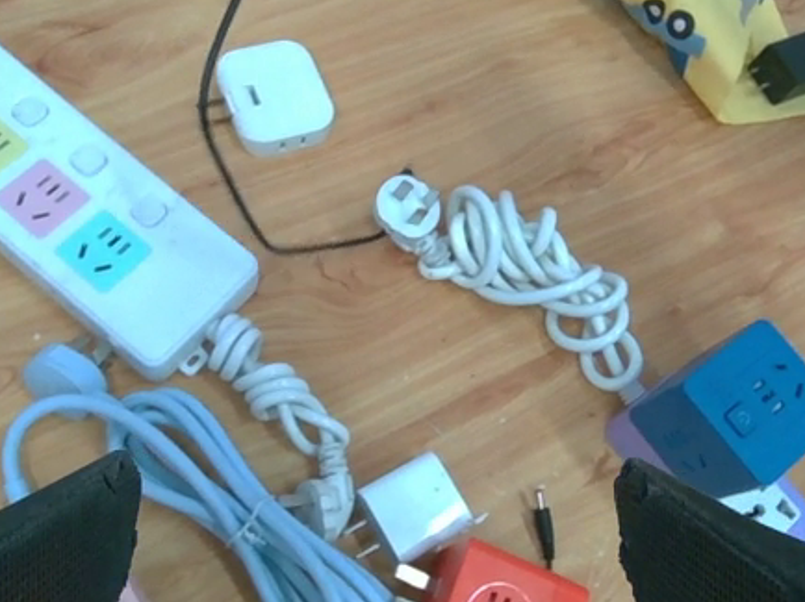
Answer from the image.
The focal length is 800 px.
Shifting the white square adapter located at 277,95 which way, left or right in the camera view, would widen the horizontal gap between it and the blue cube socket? left
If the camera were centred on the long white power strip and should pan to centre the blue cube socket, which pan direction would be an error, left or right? left
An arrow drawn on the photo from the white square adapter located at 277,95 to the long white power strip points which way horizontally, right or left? left
